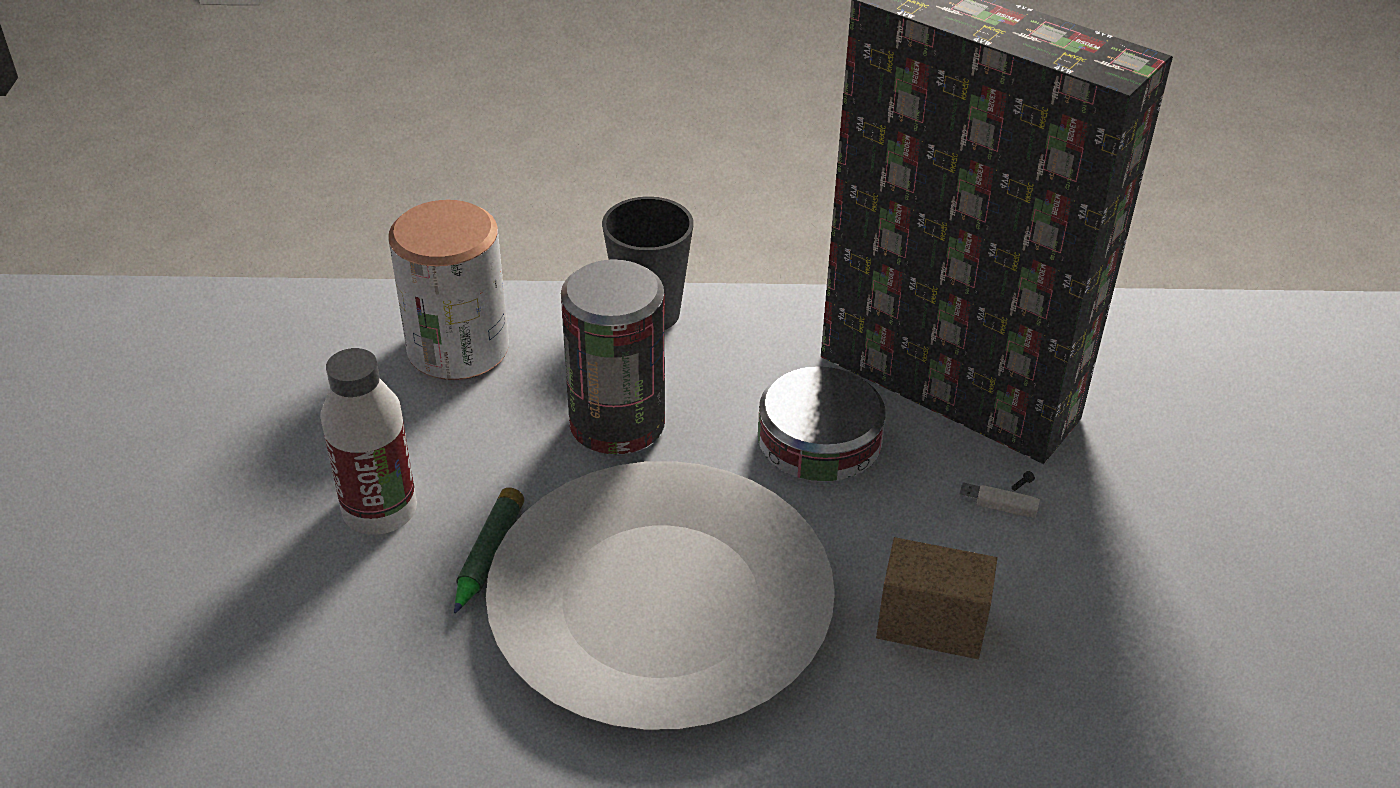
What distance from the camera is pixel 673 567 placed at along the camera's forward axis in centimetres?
92.3

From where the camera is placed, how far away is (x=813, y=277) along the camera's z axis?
2.176 m

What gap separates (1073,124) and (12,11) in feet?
8.154

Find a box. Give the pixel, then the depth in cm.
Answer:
(936,598), 85.1 cm

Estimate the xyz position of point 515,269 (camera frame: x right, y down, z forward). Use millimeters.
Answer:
(-273, -184, 2183)

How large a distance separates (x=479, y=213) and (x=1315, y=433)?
599mm

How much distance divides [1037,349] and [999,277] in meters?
0.054

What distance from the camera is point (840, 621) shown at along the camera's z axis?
2.946 feet

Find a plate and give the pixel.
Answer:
[660,595]

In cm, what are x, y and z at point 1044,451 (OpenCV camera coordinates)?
(23.1, 3.9, 99.2)

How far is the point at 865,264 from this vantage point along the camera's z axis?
39.37 inches

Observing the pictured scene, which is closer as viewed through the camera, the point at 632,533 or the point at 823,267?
the point at 632,533

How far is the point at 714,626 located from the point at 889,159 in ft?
1.027

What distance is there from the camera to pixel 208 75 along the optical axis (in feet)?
8.480

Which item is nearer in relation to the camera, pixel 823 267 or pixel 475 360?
pixel 475 360

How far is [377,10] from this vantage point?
2765 mm

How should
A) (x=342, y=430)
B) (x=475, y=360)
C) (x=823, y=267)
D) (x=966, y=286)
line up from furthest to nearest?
(x=823, y=267), (x=475, y=360), (x=966, y=286), (x=342, y=430)

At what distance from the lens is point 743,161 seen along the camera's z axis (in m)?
2.402

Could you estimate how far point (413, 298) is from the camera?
100.9cm
